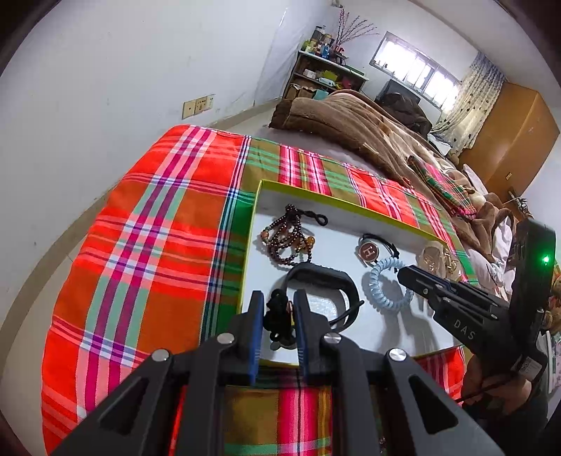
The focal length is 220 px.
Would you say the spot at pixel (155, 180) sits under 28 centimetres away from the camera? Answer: yes
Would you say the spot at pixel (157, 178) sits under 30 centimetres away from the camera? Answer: yes
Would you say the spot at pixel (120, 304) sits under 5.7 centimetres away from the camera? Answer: no
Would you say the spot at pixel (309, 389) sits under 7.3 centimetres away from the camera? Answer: no
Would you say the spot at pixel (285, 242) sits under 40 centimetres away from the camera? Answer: yes
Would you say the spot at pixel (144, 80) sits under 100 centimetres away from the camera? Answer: yes
